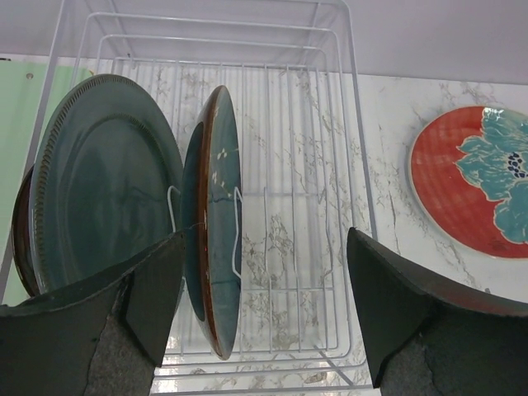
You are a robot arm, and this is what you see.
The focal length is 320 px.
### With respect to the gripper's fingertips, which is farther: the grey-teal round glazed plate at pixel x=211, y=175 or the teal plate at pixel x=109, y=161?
the teal plate

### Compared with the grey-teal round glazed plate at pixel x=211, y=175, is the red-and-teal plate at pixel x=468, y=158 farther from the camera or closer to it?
farther

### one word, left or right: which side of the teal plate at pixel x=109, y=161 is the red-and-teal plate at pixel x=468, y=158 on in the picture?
right

